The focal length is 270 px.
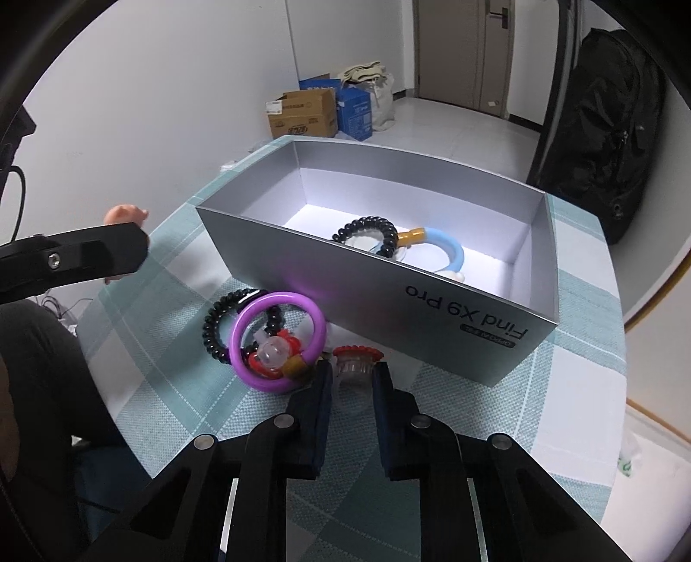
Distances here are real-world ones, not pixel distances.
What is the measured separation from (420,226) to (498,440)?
0.152 meters

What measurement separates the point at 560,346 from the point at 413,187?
0.457ft

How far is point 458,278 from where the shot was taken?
5.49 inches

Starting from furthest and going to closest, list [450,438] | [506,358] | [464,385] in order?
[464,385] > [506,358] > [450,438]

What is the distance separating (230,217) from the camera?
116 millimetres

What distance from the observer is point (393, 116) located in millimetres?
1371

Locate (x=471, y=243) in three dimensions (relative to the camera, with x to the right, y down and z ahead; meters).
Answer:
(0.083, -0.040, 0.170)

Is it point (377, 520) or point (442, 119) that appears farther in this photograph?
point (442, 119)

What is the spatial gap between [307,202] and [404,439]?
7.88 inches

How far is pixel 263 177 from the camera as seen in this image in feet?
0.542

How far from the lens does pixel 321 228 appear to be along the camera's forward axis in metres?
0.199

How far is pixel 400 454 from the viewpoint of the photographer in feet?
0.223

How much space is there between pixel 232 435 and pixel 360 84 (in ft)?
4.956

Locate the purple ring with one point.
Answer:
(277, 342)

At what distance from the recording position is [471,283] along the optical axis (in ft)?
0.517

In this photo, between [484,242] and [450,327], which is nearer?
[450,327]

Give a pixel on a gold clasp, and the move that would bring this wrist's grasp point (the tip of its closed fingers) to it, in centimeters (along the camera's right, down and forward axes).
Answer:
(412, 237), offset (3.9, -7.8, 4.2)

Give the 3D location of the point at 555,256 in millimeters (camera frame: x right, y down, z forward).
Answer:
(83, -18, 86)

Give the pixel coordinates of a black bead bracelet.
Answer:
(216, 324)

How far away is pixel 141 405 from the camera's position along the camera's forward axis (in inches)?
4.71
